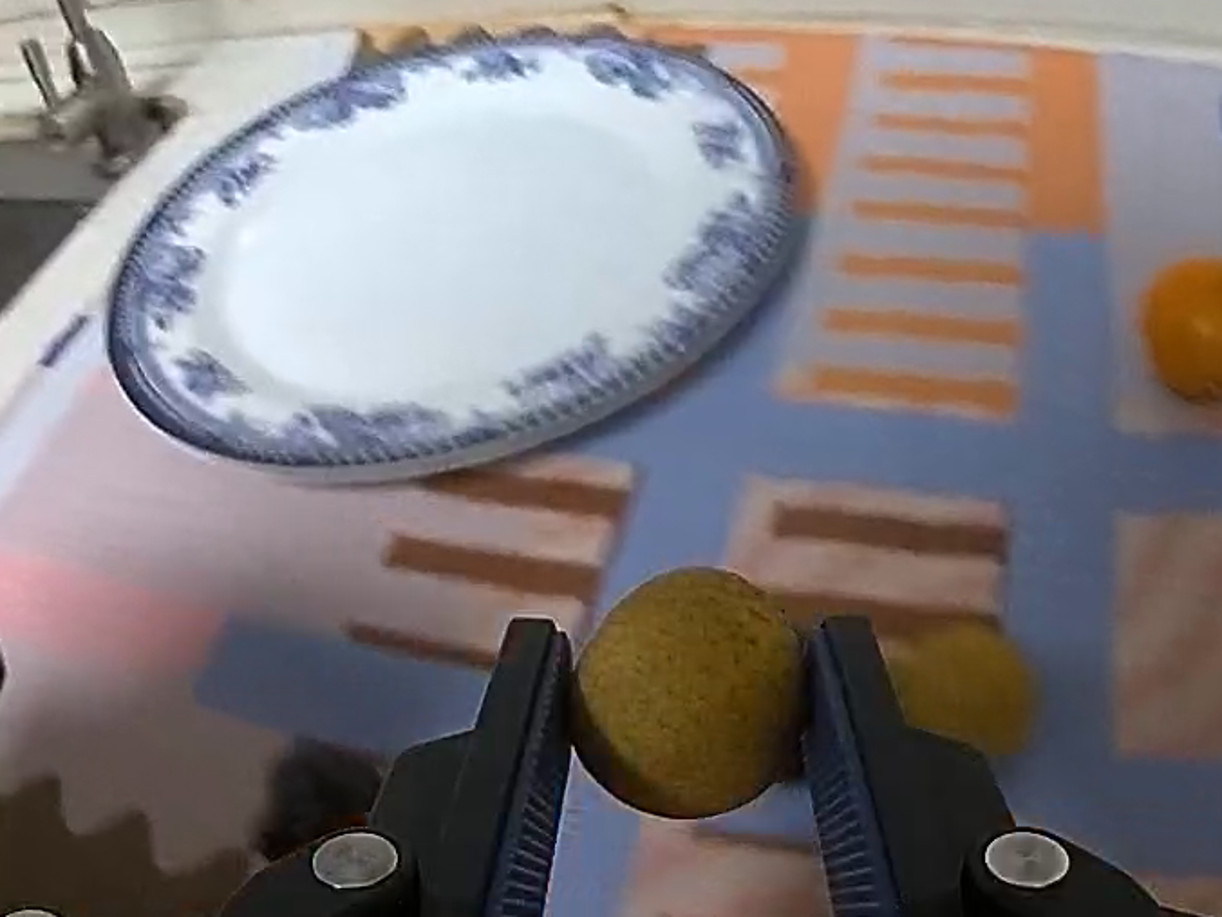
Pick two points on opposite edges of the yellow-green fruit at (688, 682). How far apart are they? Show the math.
Actual size ≈ 2.6 cm
Endpoints: (688, 568), (688, 818)
Size in the image = 818 - 568 = 250 px
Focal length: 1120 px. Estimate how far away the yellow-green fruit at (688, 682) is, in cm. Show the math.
Distance = focal length × actual size / size in the image = 1120 × 2.6 / 250 = 11.6 cm
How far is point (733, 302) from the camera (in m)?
0.284
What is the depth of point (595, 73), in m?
0.390
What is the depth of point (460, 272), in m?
0.326
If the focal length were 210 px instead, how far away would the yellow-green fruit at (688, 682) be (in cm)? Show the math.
Distance = focal length × actual size / size in the image = 210 × 2.6 / 250 = 2.2 cm
